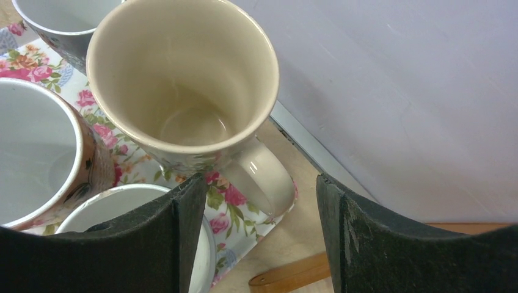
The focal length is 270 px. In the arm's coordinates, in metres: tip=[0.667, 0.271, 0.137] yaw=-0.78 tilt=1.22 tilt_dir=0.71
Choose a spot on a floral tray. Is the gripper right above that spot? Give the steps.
Floral tray: pixel (31, 63)
Spot straight below the gripper: (261, 177)
Offset right in the image ~ -0.199 m
Offset up in the image ~ 0.123 m
Image right, in the arm's axes = (cos(yaw), sin(yaw)) = (cos(-0.78), sin(-0.78)) = (0.711, -0.703)
Image up, in the arm's axes = (-sin(yaw), cos(yaw)) = (0.703, 0.711)
Move = offset right * image right + offset up * image up = -0.199 * (0.711, -0.703) + 0.123 * (0.703, 0.711) = (-0.055, 0.227) m
New position = tip + move = (0.667, 0.271) + (-0.055, 0.227) = (0.612, 0.498) m
Length of the move = sqrt((-0.055)**2 + 0.227**2) = 0.234 m
Lined up (within 0.02 m)? 0.234 >= 0.02, so no
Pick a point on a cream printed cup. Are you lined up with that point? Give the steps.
Cream printed cup: pixel (182, 66)
Spot straight below the gripper: (261, 177)
Offset right in the image ~ -0.051 m
Offset up in the image ~ 0.075 m
Image right, in the arm's axes = (cos(yaw), sin(yaw)) = (cos(-0.78), sin(-0.78)) = (0.711, -0.703)
Image up, in the arm's axes = (-sin(yaw), cos(yaw)) = (0.703, 0.711)
Move = offset right * image right + offset up * image up = -0.051 * (0.711, -0.703) + 0.075 * (0.703, 0.711) = (0.016, 0.089) m
New position = tip + move = (0.667, 0.271) + (0.016, 0.089) = (0.683, 0.360) m
Length of the move = sqrt(0.016**2 + 0.089**2) = 0.090 m
Lined up (within 0.02 m)? 0.090 >= 0.02, so no
